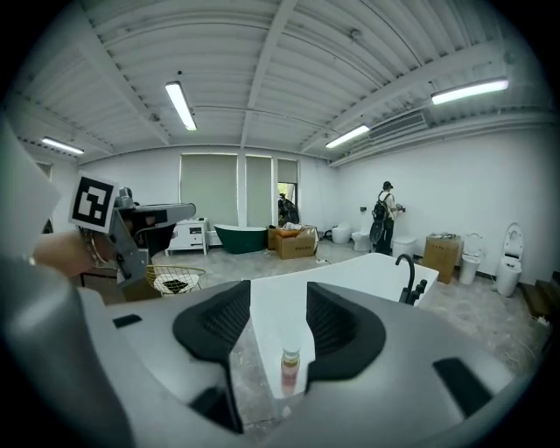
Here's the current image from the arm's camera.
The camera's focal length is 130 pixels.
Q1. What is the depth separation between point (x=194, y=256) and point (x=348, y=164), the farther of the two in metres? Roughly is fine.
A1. 1.0 m

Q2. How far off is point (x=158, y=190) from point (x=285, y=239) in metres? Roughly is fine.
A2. 3.5 m

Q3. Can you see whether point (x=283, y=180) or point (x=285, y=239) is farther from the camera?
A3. point (x=283, y=180)

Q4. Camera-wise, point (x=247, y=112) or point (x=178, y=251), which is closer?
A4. point (x=247, y=112)

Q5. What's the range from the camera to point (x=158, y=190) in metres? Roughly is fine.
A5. 2.7 m

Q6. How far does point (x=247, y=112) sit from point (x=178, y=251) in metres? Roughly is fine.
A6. 3.4 m

